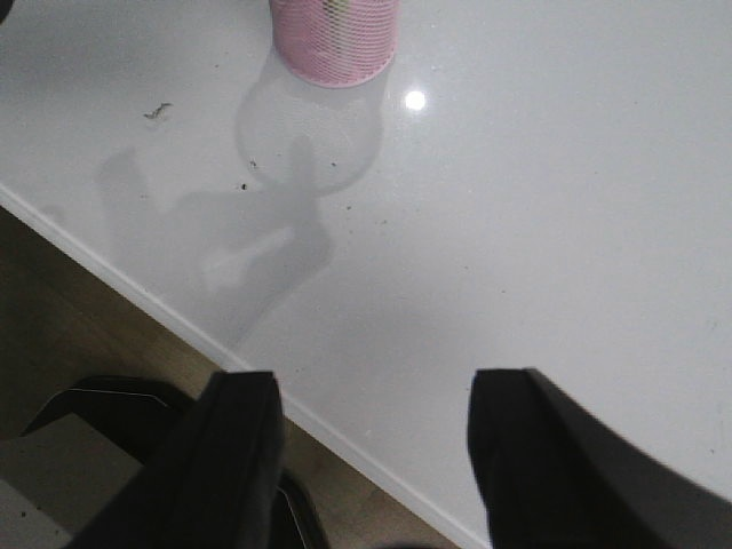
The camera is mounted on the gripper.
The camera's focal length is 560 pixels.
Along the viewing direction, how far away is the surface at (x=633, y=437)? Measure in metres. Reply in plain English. From where the picture was taken, the surface at (x=633, y=437) is about 0.310 metres away.
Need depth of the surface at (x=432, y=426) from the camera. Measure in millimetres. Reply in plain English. The surface at (x=432, y=426) appears at a camera distance of 307 millimetres.
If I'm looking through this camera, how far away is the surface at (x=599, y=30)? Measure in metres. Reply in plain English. The z-distance from the camera to the surface at (x=599, y=30) is 0.387 metres.
